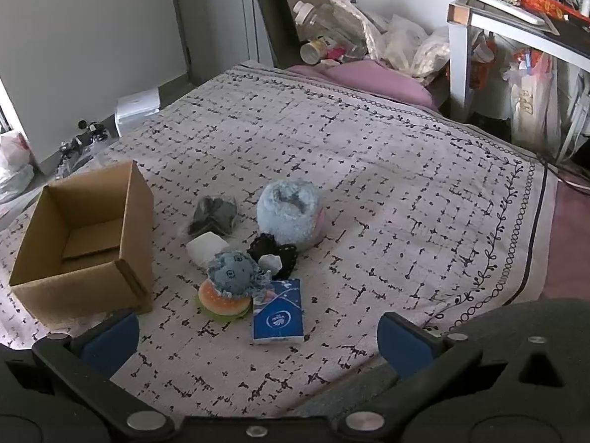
Can the hand, opened 30 millimeters, get around the blue tissue pack at pixel (279, 317)? Yes or no?
No.
How far is the blue tissue pack at pixel (279, 317) from where the picture was taken (mm)?
Around 374 millimeters.
